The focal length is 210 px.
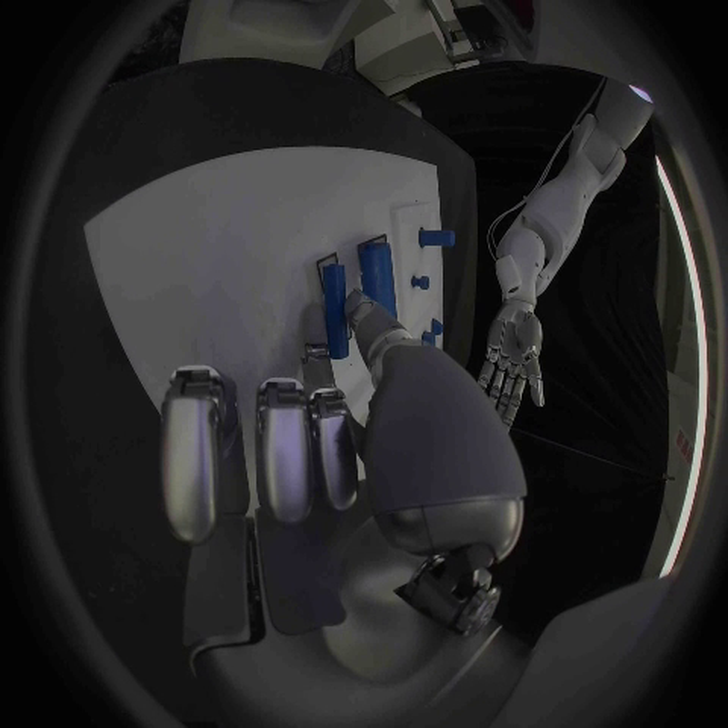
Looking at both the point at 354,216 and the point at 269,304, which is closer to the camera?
the point at 269,304

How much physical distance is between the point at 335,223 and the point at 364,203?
40 millimetres

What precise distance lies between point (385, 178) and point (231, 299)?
178 mm

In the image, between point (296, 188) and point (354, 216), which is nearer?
point (296, 188)

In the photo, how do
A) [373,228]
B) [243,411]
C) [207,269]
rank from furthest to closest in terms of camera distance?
1. [373,228]
2. [243,411]
3. [207,269]

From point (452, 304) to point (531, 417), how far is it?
68.2 cm

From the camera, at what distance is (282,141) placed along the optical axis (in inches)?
3.93

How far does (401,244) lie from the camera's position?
20.5 cm

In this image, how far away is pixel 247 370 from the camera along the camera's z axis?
0.114 metres

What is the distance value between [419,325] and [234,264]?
0.240 meters

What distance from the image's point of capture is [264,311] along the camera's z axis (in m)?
0.117

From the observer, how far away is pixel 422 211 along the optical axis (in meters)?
0.233

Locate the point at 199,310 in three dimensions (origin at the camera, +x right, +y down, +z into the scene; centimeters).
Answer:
(-8.3, -2.2, 8.6)

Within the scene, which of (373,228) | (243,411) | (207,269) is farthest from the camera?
(373,228)

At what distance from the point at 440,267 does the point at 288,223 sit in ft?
0.908

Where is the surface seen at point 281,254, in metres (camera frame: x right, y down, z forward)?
(-0.049, -0.055, 0.117)

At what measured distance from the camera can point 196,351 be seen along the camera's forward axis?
88 millimetres

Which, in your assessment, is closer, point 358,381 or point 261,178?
point 261,178

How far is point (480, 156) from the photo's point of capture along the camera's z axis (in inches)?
33.04

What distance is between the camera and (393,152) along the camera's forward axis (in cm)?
18.1

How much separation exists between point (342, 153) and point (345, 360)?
14.4cm

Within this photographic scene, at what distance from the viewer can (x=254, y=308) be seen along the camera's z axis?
0.111 m

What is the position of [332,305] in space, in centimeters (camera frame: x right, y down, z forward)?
(-1.7, -3.1, 13.4)
